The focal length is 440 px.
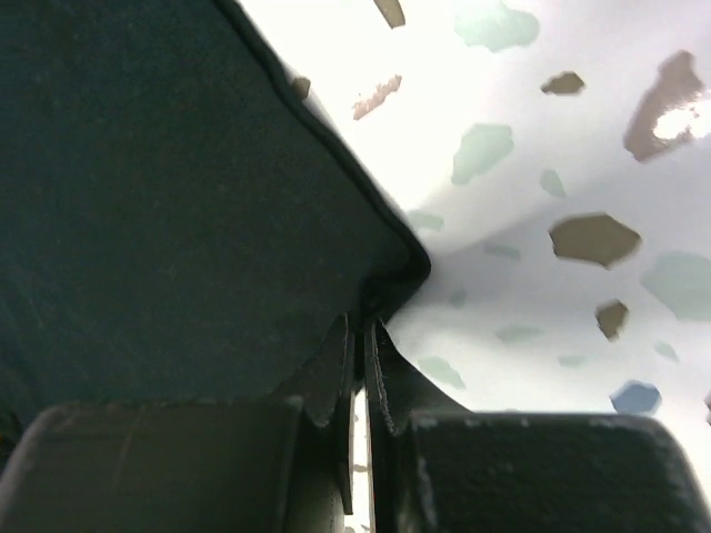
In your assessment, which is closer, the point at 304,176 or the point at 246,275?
the point at 304,176

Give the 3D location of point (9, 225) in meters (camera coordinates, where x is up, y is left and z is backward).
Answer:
(0.025, 0.184, -0.224)

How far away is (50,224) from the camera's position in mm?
208

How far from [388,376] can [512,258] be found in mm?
60

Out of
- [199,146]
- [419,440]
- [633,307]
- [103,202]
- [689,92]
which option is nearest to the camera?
[419,440]

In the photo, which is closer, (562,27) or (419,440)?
(419,440)

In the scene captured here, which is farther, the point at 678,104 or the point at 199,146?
the point at 199,146

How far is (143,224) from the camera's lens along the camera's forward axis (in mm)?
180

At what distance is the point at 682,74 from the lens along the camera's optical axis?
0.297ft

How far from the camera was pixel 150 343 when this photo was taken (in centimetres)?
22.4

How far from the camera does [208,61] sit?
5.29 inches

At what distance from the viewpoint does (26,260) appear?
234 millimetres

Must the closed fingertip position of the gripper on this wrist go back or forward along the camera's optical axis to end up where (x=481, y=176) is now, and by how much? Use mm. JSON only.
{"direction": "back", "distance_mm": 29}

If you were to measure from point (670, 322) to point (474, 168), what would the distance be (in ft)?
0.224

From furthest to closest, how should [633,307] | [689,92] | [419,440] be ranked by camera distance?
[633,307] → [689,92] → [419,440]

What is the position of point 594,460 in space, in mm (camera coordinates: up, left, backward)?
(-13, -17, -31)

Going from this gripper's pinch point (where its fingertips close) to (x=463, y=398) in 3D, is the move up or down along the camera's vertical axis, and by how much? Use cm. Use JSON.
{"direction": "down", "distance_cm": 3.0}

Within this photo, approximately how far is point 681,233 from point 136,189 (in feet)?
0.600

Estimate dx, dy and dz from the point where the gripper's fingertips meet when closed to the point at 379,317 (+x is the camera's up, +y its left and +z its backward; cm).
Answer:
(0.2, -0.7, -0.6)

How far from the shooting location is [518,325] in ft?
0.459

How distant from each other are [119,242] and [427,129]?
0.148 m

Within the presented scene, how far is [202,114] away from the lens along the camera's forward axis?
144 millimetres

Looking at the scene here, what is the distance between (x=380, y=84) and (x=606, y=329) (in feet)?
0.314

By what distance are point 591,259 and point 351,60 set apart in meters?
0.085

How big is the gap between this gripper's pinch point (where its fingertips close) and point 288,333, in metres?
0.039

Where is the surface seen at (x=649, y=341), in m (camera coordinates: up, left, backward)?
(-0.019, -0.082, -0.124)

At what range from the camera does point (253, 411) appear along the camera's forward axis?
0.034 metres
